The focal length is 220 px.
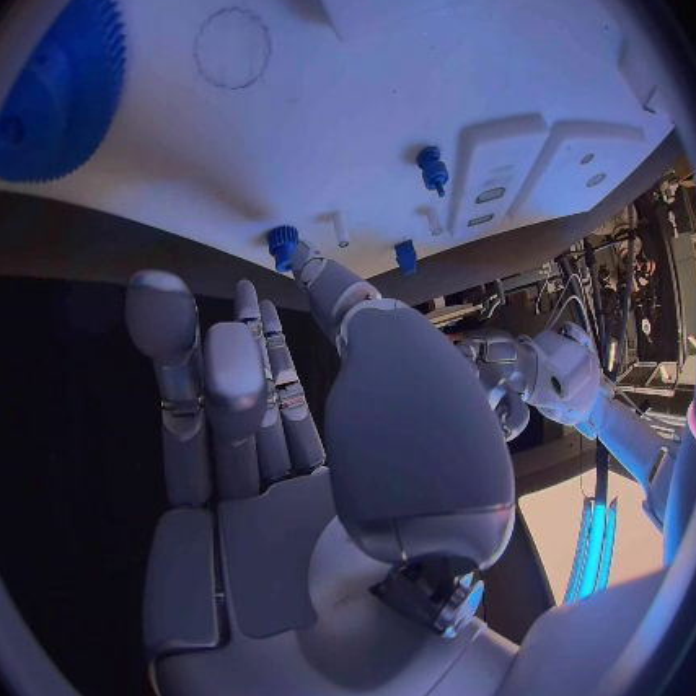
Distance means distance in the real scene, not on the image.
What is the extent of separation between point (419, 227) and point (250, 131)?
0.158 metres

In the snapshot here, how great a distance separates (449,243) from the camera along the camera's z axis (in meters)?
0.232

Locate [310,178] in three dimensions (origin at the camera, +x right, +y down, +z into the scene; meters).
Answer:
(-0.019, -0.073, 0.103)

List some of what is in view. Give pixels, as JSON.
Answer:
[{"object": "blue gear", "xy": [61, 101]}]

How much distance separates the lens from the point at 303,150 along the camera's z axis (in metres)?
0.086

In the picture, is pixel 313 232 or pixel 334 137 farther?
pixel 313 232

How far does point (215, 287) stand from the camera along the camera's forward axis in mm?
200

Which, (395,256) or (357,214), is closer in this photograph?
(357,214)

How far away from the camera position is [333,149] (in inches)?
3.53

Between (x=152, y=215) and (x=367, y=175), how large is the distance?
0.122 meters

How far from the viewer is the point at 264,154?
8.0 cm

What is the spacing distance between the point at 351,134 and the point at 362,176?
0.030 m

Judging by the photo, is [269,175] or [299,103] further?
[269,175]

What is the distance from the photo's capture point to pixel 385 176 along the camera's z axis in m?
0.116

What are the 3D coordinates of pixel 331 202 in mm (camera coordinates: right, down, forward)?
(-9, -74, 129)

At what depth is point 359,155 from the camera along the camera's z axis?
0.318ft

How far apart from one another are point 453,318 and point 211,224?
1.638 m

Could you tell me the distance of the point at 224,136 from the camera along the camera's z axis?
0.209 ft
